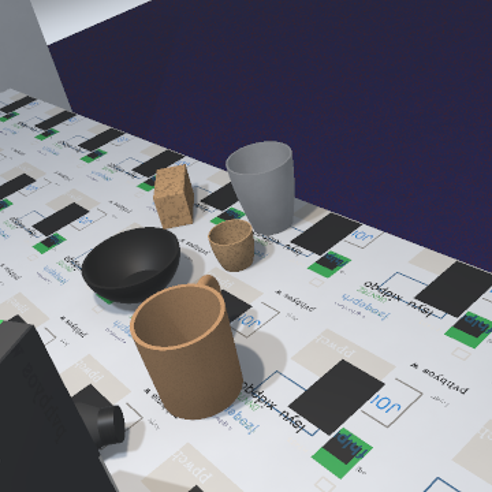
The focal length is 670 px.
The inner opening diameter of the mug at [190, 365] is 3 in.
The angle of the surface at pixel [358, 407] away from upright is 90°.
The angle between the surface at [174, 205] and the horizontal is 90°.
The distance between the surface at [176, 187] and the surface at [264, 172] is 6 in.
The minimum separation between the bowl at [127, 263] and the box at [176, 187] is 2 in.
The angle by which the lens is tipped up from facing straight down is 56°.
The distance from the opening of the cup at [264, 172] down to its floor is 3 in.
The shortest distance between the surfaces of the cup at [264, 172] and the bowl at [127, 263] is 3 in.
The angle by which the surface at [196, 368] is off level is 88°.
